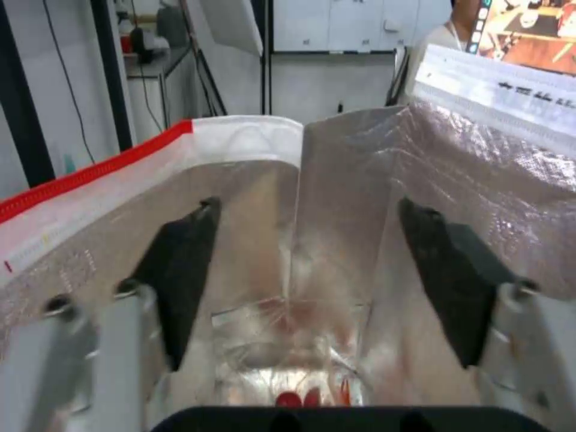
Operator: I want to know how far the spot at pixel <415, 32> is from the camera. Round it. Write numbers in words.
Robot: Two hundred fifty-seven centimetres
Operator: Figure out whether the spot at pixel <177, 142> or the spot at pixel <366, 65> is nearer the camera.
Robot: The spot at pixel <177, 142>
Operator: the depth at the spot at pixel <311, 86>? Round it. Write numbers in words.
Robot: Two hundred eighty-three centimetres
Operator: Give me the depth of the spot at pixel <151, 123>. Round it. Write numbers in words.
Robot: One hundred sixty-two centimetres
Operator: Distance of the spot at pixel <151, 123> relative to the spot at pixel <20, 263>? Round it. Write numbers in words.
Robot: One hundred sixty-four centimetres
Operator: Compute the depth of the spot at pixel <20, 263> in camera coordinates. Round it. Write numbers in words.
Robot: Sixteen centimetres
Operator: How far apart are the spot at pixel <48, 86> and the spot at pixel <415, 32> in real space, point to point? Round it. Write numbers in words.
Robot: Two hundred sixty-seven centimetres
